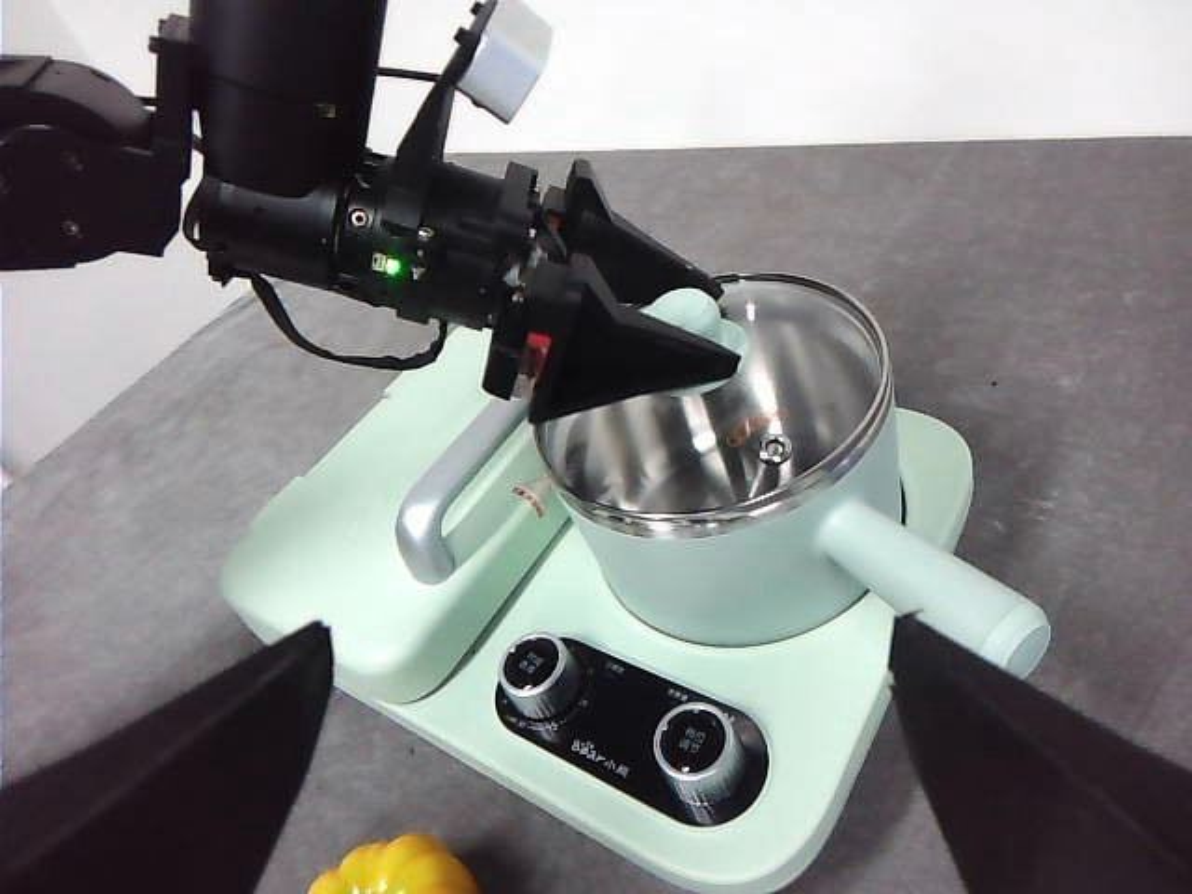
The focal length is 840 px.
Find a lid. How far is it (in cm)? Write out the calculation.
Position in the image: (822, 399)
Edge pixels: (599, 523), (864, 311)
Size in pixels = √((864 − 599)² + (523 − 311)²) = 339 px
Physical size ≈ 14.4 cm
Depth = focal length × physical size / size in pixels = 840 × 14.4 / 339 = 35.7 cm
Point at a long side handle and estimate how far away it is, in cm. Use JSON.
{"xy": [971, 606], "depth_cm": 28.0}
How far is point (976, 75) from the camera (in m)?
0.67
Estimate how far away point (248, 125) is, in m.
0.27
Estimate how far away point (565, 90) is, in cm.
90.3
